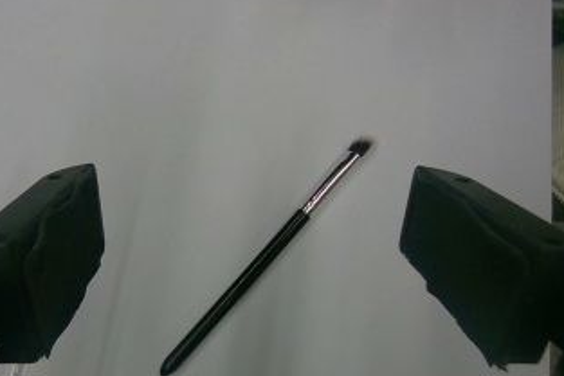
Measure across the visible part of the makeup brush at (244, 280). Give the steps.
Actual span ≈ 15.6 cm
Edge pixels: (162, 375), (368, 139)
Span in the image = √((368 − 162)² + (375 − 139)²) = 313 px
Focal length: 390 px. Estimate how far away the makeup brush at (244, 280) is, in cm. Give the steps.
Depth = focal length × actual span / span in the image = 390 × 15.6 / 313 = 19.4 cm
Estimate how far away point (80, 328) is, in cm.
19.3
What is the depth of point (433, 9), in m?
0.22
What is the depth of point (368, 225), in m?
0.19
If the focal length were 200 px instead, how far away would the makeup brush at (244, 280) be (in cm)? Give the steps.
Depth = focal length × actual span / span in the image = 200 × 15.6 / 313 = 10.0 cm
